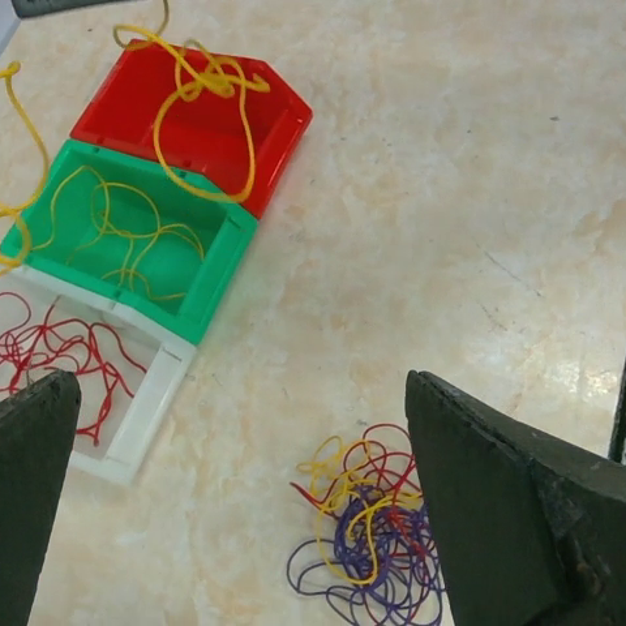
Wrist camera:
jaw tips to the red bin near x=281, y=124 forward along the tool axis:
0.367 m
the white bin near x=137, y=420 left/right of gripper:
left
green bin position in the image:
x=210, y=281
